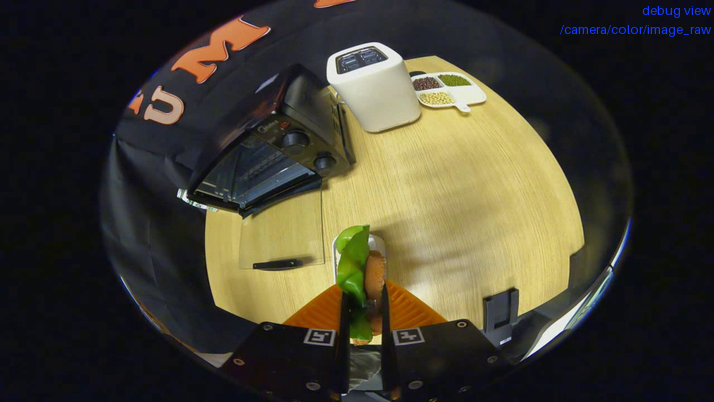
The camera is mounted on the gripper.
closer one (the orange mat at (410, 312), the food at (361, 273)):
The orange mat.
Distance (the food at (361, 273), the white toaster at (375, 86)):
270 mm.
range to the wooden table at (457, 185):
250 mm.
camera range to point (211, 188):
317 mm.
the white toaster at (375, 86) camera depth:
207 mm.
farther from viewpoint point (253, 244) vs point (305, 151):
Point (253, 244).
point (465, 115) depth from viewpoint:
259 mm.
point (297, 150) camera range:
235 mm.
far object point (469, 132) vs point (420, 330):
Point (469, 132).
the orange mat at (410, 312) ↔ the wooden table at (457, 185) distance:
228 mm.
